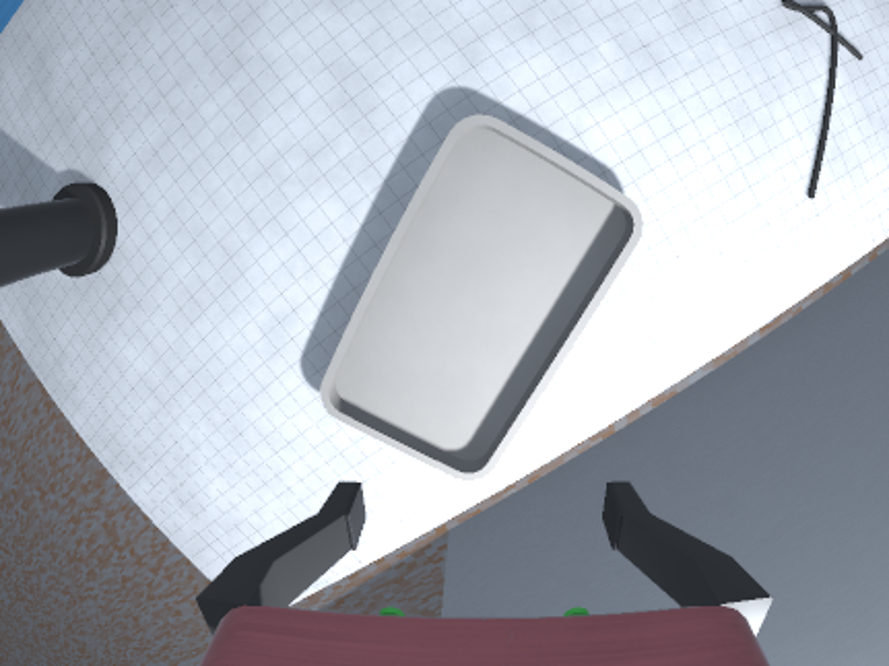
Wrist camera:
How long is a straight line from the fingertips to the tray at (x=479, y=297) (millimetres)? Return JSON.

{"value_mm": 271}

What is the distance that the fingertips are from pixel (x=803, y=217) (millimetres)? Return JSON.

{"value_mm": 401}

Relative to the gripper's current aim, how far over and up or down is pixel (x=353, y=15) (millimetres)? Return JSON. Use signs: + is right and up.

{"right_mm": -101, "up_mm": 238}

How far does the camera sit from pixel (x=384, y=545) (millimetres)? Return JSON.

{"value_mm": 492}

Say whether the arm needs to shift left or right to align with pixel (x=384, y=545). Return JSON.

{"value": "left"}

